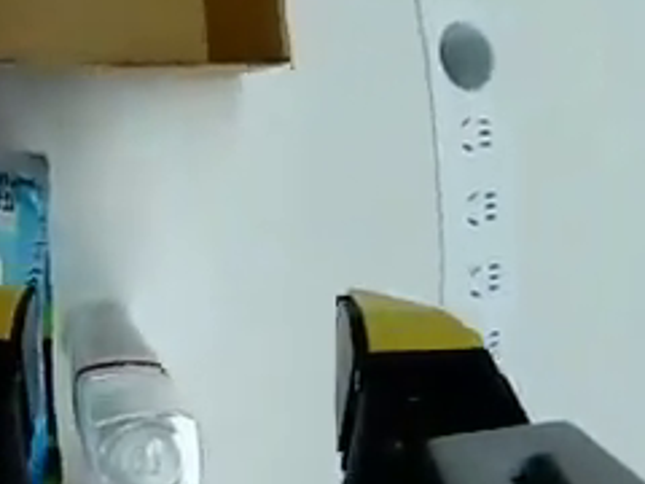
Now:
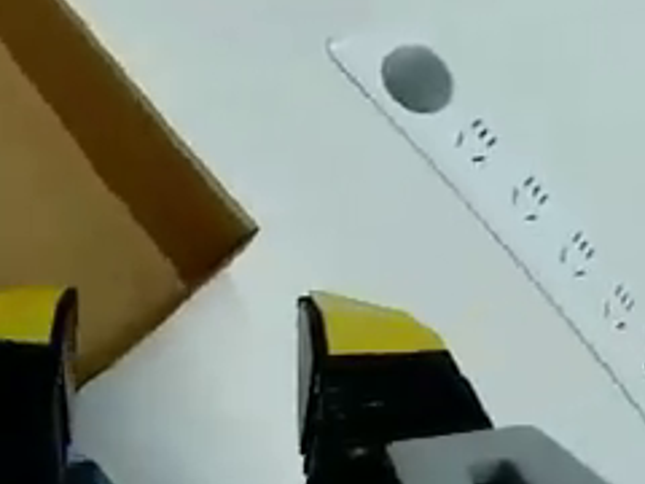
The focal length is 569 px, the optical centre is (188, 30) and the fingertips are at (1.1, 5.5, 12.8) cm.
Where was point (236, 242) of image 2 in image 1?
[266, 58]
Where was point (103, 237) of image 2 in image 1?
[173, 1]
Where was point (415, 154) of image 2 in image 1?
[427, 110]
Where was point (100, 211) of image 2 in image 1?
out of view
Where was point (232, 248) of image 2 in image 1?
[260, 60]
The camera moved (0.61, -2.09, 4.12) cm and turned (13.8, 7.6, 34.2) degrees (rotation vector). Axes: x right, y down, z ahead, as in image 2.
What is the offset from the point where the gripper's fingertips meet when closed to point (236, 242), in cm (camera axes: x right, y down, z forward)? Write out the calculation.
Same point in image 1: (266, 58)
Lens distortion: too large to triangulate
Depth ≈ 18.7 cm
Right of the camera ≈ 1.6 cm
Down from the camera ≈ 7.3 cm
Offset = (right, down, depth) - fingertips = (1.6, 7.3, 18.7) - (1.1, 5.5, 12.8) = (0.5, 1.8, 5.9) cm
Between the fingers? no
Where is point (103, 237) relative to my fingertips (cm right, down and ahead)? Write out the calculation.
Same point in image 1: (173, 1)
Lens distortion: too large to triangulate
Depth ≈ 20.3 cm
Right of the camera ≈ -3.2 cm
Down from the camera ≈ 7.8 cm
Offset = (right, down, depth) - fingertips = (-3.2, 7.8, 20.3) - (1.1, 5.5, 12.8) = (-4.3, 2.3, 7.5) cm
Between the fingers? no
